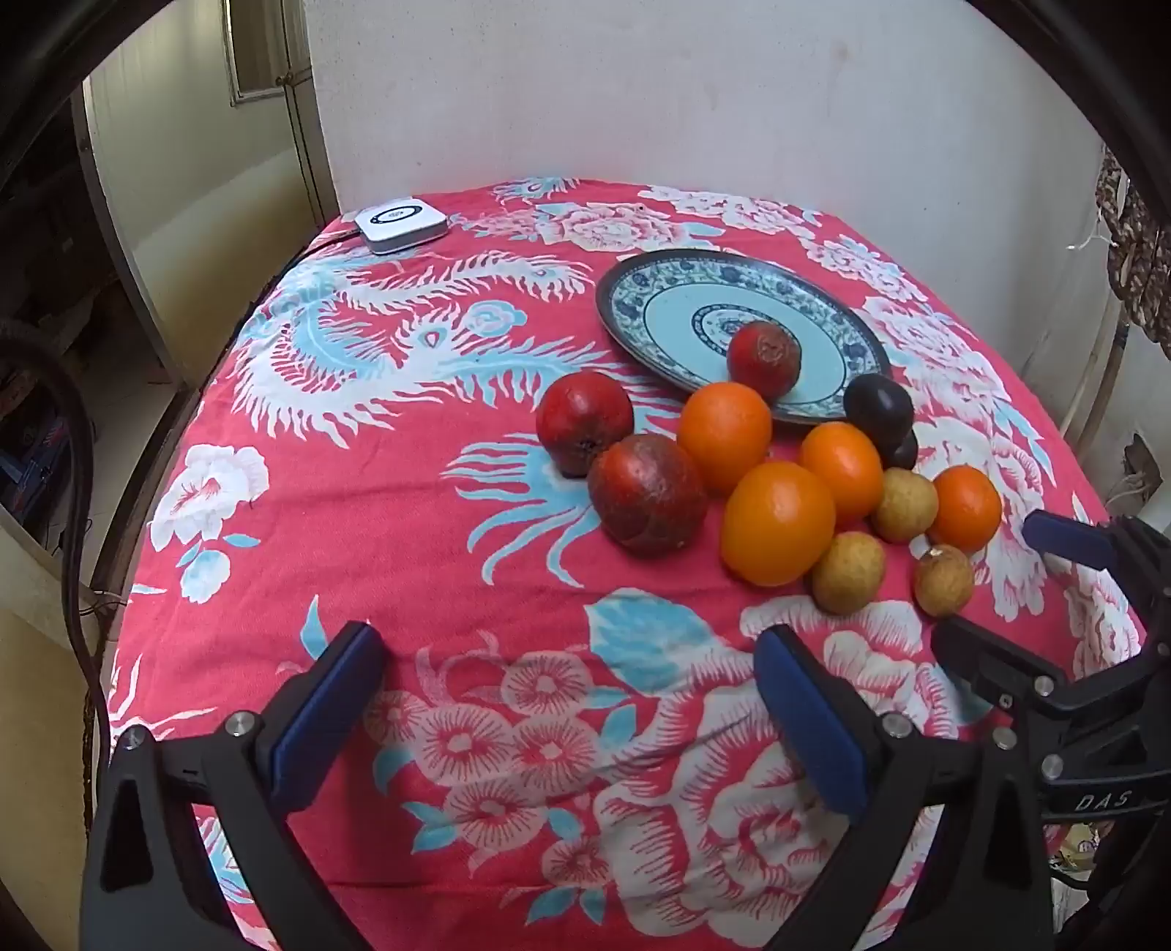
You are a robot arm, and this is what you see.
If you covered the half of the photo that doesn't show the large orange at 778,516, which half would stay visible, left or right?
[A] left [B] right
[B] right
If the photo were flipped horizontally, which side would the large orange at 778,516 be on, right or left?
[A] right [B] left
[B] left
